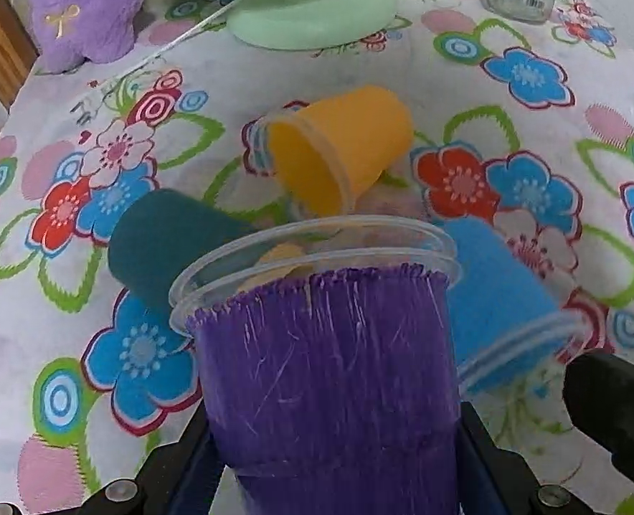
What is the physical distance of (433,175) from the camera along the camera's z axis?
292 millimetres

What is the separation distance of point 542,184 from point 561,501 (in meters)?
0.264

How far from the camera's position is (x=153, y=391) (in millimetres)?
235

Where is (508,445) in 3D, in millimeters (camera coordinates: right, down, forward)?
(101, 98, 202)

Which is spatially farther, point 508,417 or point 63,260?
point 63,260

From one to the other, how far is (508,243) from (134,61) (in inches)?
15.76

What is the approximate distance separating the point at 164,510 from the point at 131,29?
489mm

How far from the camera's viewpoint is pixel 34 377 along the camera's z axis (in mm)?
244

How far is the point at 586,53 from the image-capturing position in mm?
364

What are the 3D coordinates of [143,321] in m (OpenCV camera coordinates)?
(-0.108, 0.038, 0.257)

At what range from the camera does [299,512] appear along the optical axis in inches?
3.10

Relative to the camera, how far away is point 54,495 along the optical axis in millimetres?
205

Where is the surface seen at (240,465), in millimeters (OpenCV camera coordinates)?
(-17, 44, 86)

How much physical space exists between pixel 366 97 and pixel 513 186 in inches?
4.68

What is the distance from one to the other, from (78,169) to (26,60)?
27.7 centimetres

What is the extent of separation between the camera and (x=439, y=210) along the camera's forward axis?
27.7 cm

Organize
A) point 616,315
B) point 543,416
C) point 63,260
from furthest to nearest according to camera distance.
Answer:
1. point 63,260
2. point 616,315
3. point 543,416

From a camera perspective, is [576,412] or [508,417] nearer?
[576,412]

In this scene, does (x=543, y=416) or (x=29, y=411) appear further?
(x=29, y=411)

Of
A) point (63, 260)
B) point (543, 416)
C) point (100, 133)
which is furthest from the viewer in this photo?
point (100, 133)

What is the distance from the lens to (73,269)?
11.13 inches

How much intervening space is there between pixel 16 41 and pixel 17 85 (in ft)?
0.212

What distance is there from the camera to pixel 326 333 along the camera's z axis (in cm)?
8.3
